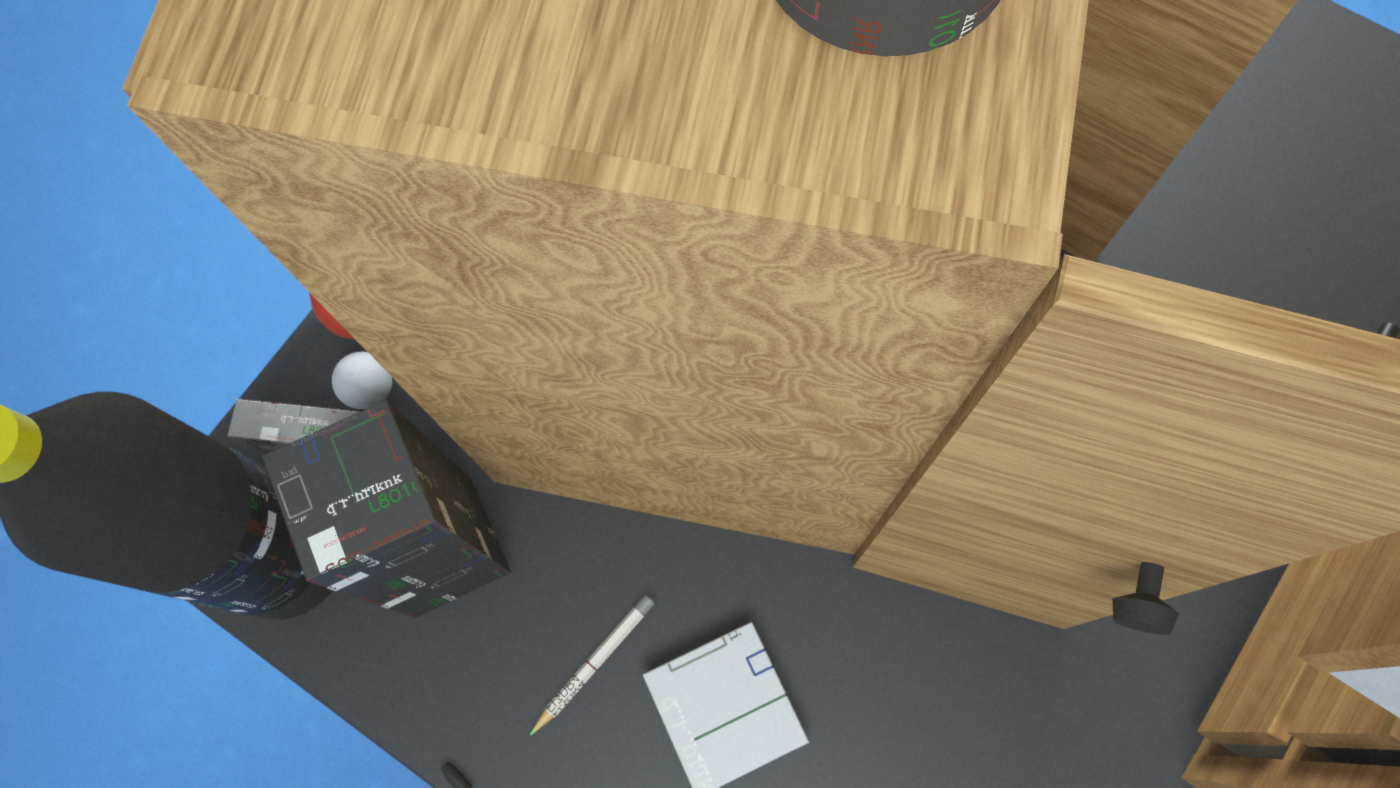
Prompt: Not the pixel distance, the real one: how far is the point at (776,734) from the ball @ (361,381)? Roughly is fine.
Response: 36 cm

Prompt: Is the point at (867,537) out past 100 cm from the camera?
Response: no

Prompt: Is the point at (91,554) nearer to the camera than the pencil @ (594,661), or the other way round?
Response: the point at (91,554)

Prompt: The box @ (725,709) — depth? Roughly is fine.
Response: 67 cm

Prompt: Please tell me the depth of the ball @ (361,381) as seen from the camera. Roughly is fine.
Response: 73 cm

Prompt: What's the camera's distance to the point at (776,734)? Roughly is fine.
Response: 67 cm

